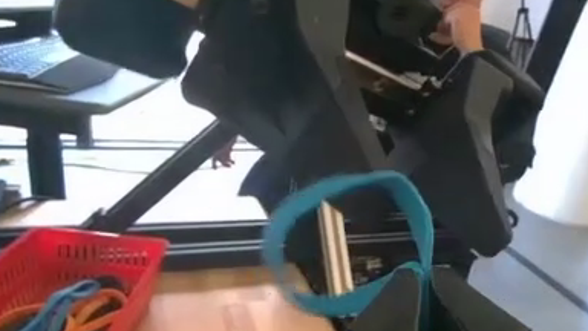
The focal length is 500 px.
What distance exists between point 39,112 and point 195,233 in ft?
1.310

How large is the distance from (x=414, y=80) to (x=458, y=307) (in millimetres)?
134

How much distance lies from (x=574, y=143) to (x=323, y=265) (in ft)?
8.911

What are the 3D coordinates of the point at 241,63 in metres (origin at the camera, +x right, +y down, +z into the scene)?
(-0.015, -0.030, 0.155)

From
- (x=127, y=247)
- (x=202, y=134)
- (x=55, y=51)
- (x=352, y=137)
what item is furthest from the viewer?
(x=55, y=51)

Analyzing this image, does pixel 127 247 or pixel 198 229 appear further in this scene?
pixel 198 229

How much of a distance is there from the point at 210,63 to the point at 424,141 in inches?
3.32

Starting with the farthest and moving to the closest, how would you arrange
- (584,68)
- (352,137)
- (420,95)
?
(584,68)
(420,95)
(352,137)

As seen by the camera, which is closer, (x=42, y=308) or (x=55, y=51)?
(x=42, y=308)

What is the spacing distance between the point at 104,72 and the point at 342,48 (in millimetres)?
894

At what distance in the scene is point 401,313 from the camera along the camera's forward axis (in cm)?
7.8

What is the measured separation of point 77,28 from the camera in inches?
5.96

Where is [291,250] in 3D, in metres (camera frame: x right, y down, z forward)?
(-0.001, 0.094, 0.549)

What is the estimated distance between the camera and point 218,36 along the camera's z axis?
152 millimetres

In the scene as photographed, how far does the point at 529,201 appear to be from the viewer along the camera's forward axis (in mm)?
2951

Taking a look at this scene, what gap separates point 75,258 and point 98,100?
0.419m

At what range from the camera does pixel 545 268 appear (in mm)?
2264

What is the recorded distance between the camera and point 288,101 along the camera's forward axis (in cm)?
14.7

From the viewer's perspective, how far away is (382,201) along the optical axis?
0.120 m

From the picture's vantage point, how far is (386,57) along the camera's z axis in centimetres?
19.1

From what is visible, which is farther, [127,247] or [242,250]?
[242,250]

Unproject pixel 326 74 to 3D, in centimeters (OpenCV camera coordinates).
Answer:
(0.9, -2.4, 13.3)

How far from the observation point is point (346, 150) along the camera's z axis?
0.128m
